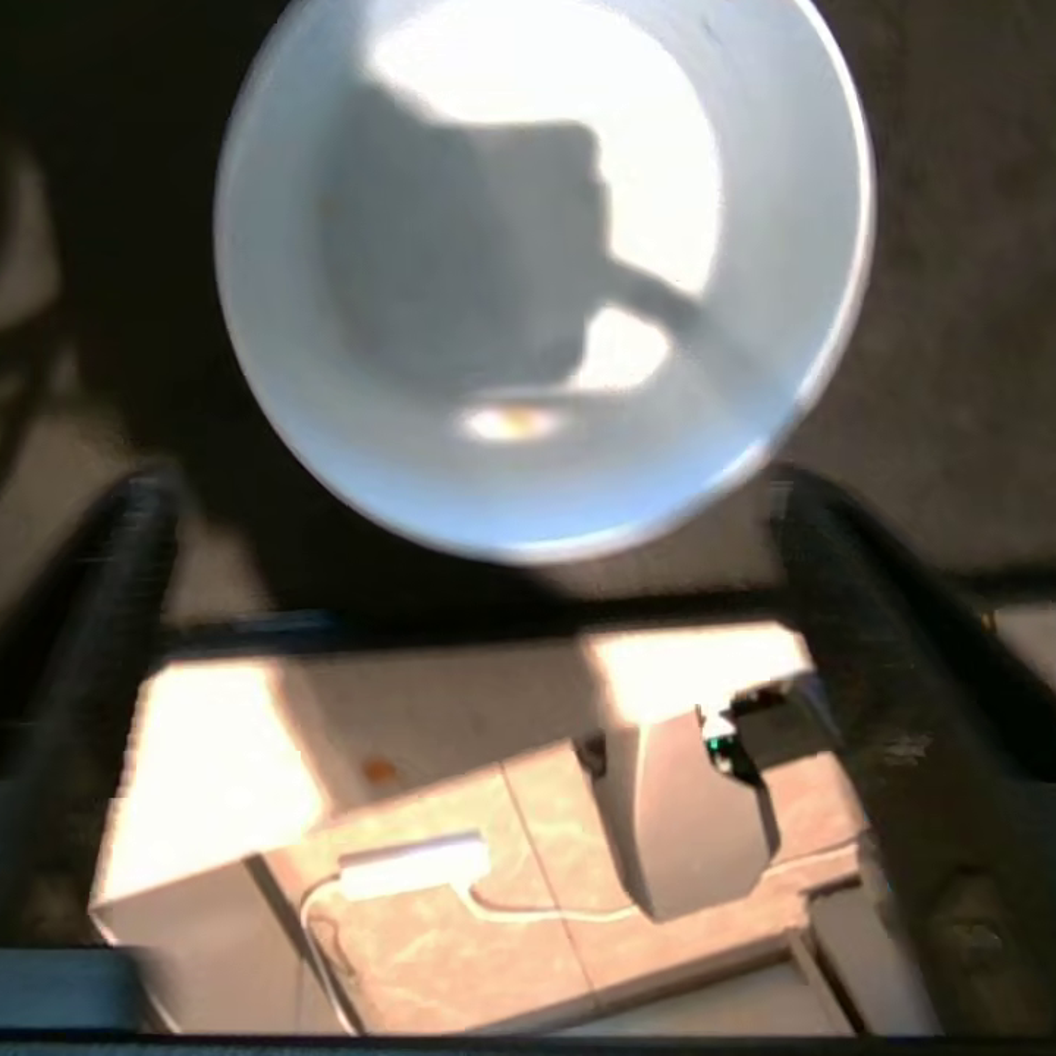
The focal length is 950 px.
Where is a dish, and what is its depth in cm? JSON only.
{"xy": [544, 272], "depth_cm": 22.2}
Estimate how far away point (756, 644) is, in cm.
27.5
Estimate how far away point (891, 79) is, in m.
0.21
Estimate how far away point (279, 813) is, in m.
0.29
